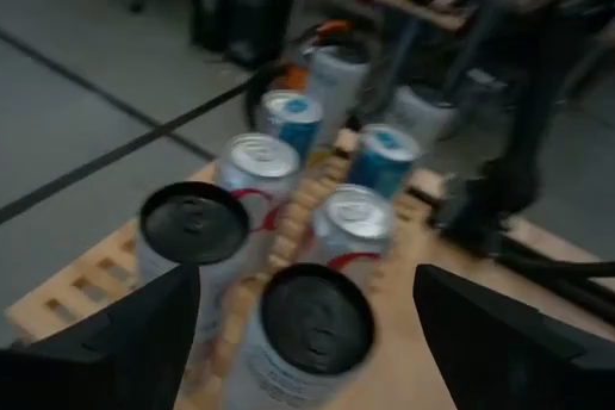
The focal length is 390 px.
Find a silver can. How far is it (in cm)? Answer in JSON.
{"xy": [346, 243], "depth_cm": 26.2}
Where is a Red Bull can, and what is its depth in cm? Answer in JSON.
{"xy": [291, 118], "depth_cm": 31.8}
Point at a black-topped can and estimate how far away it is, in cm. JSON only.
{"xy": [192, 231], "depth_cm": 18.1}
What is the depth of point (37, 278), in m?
1.412
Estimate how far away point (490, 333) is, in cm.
7.6
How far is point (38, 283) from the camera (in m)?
1.402
